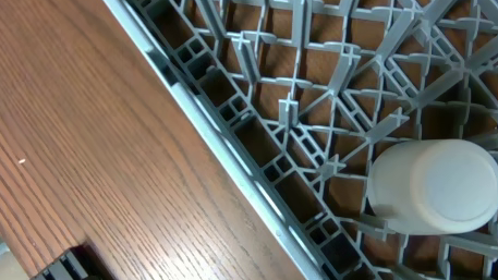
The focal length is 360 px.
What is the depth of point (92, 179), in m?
0.335
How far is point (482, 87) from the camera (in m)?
0.307
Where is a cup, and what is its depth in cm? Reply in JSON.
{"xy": [434, 186], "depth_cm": 21.2}
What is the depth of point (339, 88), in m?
0.295
